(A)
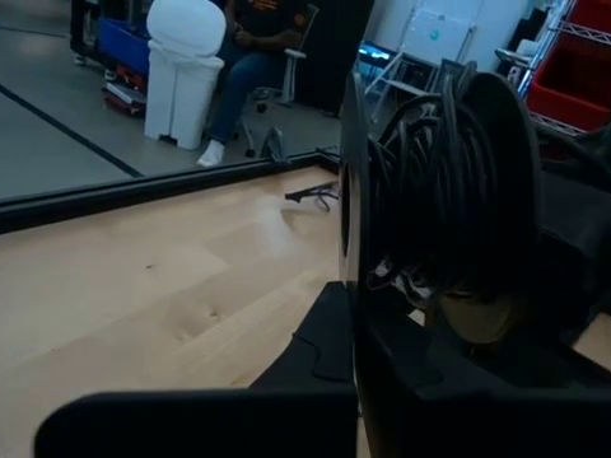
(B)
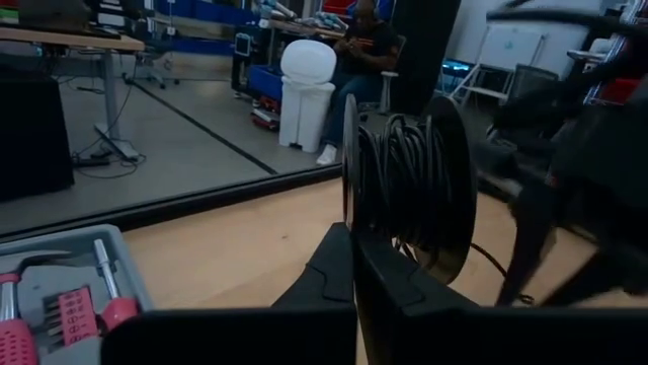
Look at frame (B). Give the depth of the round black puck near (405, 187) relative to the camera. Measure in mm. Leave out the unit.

119

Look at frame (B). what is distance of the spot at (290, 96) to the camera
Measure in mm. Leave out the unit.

2780

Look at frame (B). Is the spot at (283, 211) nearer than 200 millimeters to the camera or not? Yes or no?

No

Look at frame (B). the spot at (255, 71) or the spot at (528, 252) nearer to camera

spot at (528, 252)

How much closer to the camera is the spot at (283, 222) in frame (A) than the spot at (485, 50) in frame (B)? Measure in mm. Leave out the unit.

3592

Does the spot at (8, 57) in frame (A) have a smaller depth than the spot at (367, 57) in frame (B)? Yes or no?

No

